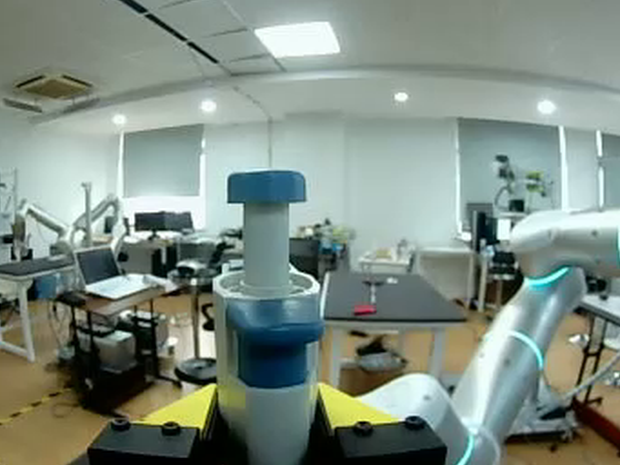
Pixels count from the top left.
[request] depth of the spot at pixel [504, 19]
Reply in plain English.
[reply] Approximately 2.21 metres.
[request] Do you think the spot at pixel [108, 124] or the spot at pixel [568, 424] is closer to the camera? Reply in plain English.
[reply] The spot at pixel [568, 424], I think.
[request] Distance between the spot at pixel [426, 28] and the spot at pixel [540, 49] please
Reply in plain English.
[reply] approx 1.05 metres
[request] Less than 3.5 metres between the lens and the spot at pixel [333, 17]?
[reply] yes
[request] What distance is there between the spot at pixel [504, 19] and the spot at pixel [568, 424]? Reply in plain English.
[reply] Approximately 2.65 metres.
